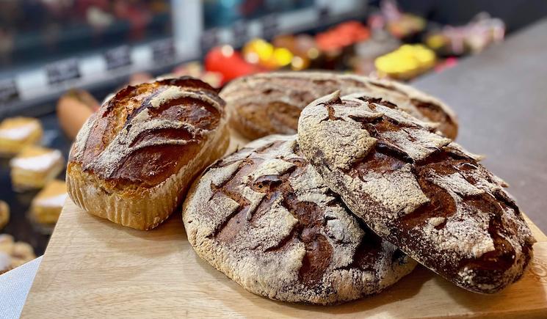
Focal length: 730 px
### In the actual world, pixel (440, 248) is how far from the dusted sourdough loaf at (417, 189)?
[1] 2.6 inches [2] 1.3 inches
[1] 2.6 inches

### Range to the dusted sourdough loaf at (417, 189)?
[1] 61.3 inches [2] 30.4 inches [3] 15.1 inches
[2] 30.4 inches

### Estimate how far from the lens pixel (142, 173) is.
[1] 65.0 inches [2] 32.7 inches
[2] 32.7 inches

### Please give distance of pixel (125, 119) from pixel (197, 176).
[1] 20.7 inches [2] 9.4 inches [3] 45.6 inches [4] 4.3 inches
[4] 4.3 inches

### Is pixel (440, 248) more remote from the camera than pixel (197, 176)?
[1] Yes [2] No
[2] No

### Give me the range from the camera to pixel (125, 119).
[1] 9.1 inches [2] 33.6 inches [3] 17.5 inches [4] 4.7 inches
[2] 33.6 inches

